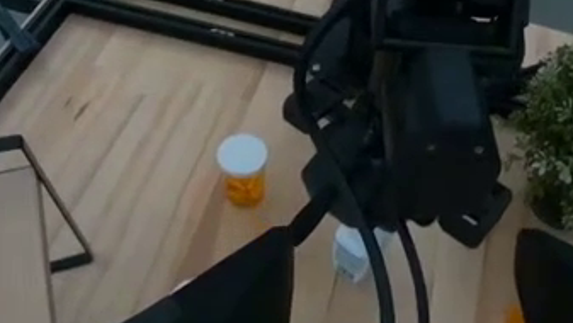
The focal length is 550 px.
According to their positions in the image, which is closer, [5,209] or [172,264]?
[5,209]

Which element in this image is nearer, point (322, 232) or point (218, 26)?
point (322, 232)

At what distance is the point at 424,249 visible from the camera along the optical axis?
1.739ft

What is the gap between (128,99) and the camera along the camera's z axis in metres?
0.63

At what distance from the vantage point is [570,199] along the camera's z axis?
1.404 feet

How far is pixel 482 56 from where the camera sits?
10.69 inches

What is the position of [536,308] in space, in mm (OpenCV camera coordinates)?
(44, 26, 91)

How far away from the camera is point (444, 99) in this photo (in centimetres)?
25.0

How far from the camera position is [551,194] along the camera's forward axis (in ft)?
1.48

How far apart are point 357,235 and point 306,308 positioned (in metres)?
0.09

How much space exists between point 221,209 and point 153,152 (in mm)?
99

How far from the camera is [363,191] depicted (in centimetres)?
33.3

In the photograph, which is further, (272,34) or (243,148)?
(272,34)

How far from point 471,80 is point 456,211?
0.229ft

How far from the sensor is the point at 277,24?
0.69 meters

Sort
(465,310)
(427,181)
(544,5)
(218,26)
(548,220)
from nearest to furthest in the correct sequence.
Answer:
(427,181) < (465,310) < (548,220) < (218,26) < (544,5)

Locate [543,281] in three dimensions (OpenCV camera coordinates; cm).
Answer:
(4.4, 2.1, 8.9)

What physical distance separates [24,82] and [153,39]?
0.14 m

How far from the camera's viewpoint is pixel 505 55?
0.27 meters

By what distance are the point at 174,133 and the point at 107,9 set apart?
0.661ft

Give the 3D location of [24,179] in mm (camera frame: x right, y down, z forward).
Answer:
(-173, 12, 394)

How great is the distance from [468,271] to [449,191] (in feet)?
0.92

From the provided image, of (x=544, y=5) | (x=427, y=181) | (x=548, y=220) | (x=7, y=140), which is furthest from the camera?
(x=544, y=5)
